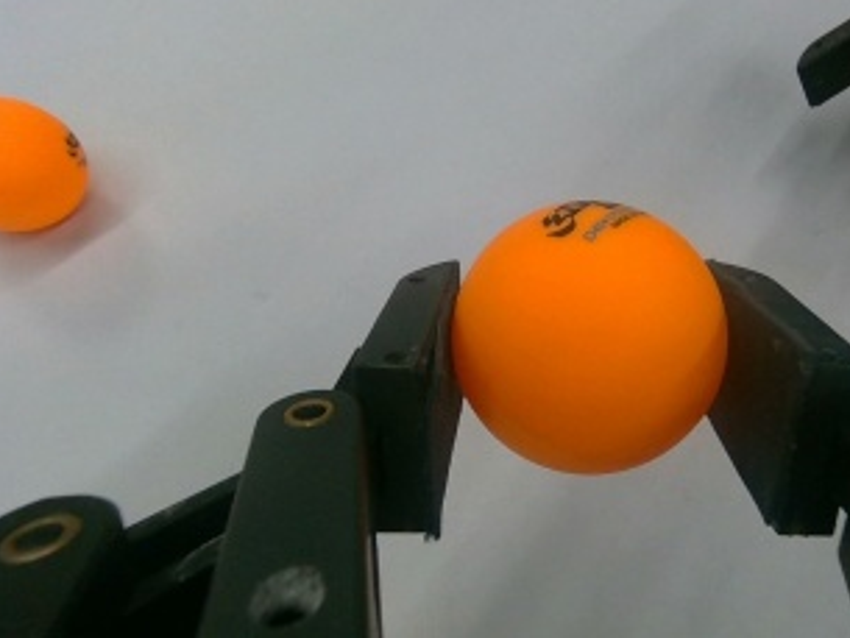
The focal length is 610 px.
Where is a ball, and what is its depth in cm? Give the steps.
Position in the image: (6, 160)
Edge pixels: (8, 98), (8, 229)
Apparent size = 229 - 98 = 131 px
True size ~ 3.9 cm
Distance = focal length * true size / apparent size = 610 * 3.9 / 131 = 18.2 cm
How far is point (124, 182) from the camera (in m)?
0.211
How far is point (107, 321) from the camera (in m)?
0.185
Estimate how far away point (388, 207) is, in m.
0.219
